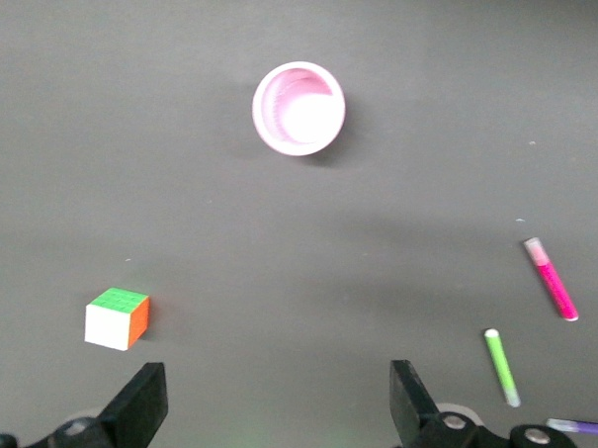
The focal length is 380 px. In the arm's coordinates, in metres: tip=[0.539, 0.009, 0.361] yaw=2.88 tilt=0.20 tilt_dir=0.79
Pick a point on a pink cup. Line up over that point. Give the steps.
Pink cup: at (299, 98)
Where the gripper would land: (323, 216)
Error right in the picture ≈ -0.029 m
Error up in the picture ≈ 0.150 m
Picture right, in the arm's axes = (cos(yaw), sin(yaw)) = (cos(2.88), sin(2.88)) = (-0.966, 0.259)
Picture up, in the arm's axes = (-sin(yaw), cos(yaw)) = (-0.259, -0.966)
Move = error right × picture right + error up × picture up = -0.029 × (-0.966, 0.259) + 0.150 × (-0.259, -0.966) = (-0.011, -0.152) m
New position = tip + move = (0.539, 0.009) + (-0.011, -0.152) = (0.528, -0.143) m
Length of the move = √((-0.011)² + (-0.152)²) = 0.152 m
Lined up before the move (within 0.02 m)? 0.152 ≥ 0.02, so no
